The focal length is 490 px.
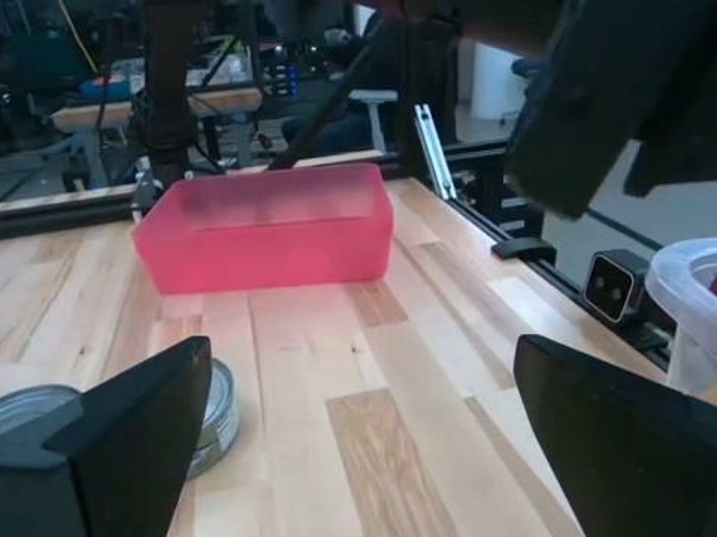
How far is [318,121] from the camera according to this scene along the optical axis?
0.692 meters

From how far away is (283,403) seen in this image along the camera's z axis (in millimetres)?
332

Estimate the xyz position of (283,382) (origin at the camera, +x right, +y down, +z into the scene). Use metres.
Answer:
(-0.056, 0.084, 0.352)

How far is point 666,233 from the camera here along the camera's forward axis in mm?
2466

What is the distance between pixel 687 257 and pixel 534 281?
0.947ft

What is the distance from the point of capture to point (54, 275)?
1.743 ft

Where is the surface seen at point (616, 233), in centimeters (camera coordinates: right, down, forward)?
(128.5, -17.5, 249.7)

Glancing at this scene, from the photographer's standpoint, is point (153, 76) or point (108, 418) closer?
point (108, 418)

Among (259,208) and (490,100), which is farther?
(490,100)

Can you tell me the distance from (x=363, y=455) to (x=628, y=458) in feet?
0.765

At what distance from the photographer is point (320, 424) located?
1.029 ft

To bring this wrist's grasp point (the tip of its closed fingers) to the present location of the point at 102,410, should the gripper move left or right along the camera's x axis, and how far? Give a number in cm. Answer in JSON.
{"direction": "left", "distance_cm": 4.0}

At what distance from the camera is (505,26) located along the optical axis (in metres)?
0.150

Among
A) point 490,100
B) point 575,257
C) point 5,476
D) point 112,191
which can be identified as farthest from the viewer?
point 490,100

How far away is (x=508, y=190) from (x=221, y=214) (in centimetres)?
46.6

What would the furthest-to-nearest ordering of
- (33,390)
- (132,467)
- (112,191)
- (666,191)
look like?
(666,191)
(112,191)
(33,390)
(132,467)

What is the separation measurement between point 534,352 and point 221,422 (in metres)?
0.235

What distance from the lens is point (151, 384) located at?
0.076 metres

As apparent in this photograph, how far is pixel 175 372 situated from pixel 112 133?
7.756 ft

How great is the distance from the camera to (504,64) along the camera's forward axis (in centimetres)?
375.9

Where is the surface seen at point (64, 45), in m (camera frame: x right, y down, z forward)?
(-2.177, -1.658, 3.432)

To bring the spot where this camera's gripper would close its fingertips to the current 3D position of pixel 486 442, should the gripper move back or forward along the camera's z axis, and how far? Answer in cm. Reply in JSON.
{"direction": "forward", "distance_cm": 18.5}

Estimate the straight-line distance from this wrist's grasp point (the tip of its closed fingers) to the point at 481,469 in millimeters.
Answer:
204

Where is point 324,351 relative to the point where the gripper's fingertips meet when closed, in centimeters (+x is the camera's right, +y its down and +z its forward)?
(-3.0, 4.6, 27.5)

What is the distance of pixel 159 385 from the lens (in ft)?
0.252

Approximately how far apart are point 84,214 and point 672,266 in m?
0.710

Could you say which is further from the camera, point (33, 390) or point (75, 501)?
point (33, 390)
